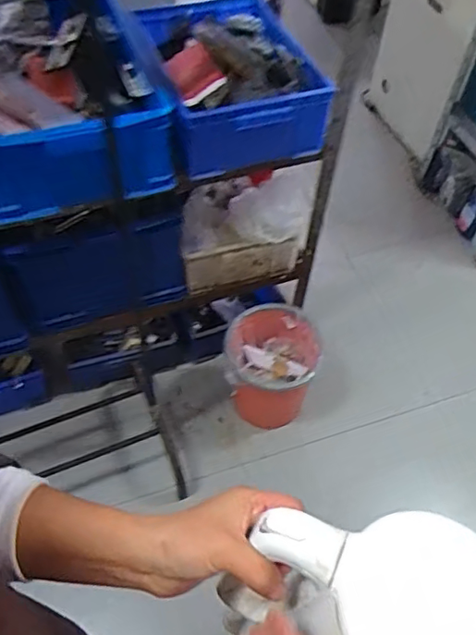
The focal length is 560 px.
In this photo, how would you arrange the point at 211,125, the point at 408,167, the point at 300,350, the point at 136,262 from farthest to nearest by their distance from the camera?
1. the point at 408,167
2. the point at 300,350
3. the point at 136,262
4. the point at 211,125

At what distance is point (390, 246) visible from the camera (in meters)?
1.852

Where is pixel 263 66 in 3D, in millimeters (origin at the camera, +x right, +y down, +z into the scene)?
(49, -476, 1086)

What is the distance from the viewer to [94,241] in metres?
1.130

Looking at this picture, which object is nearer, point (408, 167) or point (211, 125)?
point (211, 125)

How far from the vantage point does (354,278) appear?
181.1 centimetres

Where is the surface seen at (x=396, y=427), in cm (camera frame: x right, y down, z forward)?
(43.0, 30.0, 149.2)

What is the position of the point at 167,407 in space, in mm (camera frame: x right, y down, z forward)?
(-189, 242, 1487)

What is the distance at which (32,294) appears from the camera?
3.838 feet

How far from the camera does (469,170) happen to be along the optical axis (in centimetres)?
191.1

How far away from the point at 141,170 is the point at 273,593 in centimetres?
83.7

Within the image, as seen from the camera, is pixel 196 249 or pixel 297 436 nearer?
pixel 196 249

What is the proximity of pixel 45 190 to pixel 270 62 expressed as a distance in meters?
0.492

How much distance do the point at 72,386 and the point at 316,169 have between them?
861 millimetres

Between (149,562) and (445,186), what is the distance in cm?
196.8

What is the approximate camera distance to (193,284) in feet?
4.441

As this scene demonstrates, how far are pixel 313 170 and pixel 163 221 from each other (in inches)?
13.62

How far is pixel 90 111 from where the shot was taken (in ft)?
3.385

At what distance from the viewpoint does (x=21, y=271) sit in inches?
43.91

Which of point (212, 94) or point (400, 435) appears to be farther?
point (400, 435)

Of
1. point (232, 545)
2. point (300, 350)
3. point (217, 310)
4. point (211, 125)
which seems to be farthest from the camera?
point (217, 310)

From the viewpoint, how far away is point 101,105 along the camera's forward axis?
1022mm

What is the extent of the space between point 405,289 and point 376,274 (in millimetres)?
105
